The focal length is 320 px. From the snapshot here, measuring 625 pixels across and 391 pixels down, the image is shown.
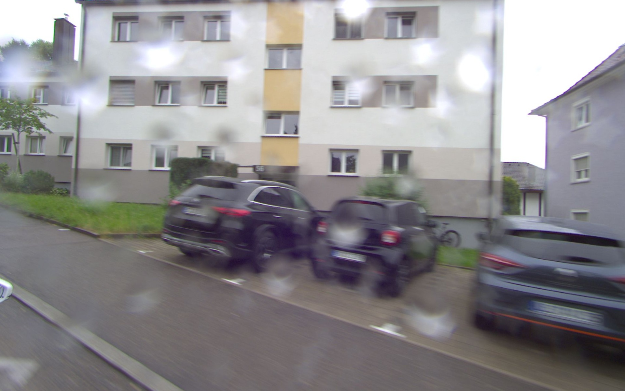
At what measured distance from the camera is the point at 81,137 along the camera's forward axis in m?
14.4

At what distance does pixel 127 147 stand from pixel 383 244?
13.8 metres

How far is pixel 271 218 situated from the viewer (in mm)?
5755

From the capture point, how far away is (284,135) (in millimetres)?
16180

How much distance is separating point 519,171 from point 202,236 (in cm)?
4076

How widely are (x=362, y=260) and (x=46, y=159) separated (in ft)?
68.2

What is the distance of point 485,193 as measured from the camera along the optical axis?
1260 centimetres

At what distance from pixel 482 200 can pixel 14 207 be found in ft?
50.9

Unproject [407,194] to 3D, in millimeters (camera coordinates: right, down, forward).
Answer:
(2633, -271, 9031)

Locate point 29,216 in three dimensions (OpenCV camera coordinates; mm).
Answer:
(-7629, 303, 8603)

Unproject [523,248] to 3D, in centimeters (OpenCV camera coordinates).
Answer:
(237, 48, 363)

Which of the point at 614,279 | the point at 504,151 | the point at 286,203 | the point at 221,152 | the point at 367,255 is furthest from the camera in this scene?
the point at 221,152

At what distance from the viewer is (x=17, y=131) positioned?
15.8 m

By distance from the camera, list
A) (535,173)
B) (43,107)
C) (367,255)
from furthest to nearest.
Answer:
(535,173), (43,107), (367,255)

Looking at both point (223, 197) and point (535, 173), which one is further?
point (535, 173)

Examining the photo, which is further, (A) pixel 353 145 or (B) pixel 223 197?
(A) pixel 353 145

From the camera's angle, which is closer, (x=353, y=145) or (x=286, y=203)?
(x=286, y=203)

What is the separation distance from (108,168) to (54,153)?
6560 millimetres

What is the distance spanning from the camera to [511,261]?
3.67m

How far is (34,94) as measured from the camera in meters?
19.0

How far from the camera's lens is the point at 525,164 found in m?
38.5

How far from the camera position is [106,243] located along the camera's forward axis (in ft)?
21.4

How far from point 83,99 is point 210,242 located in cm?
1361
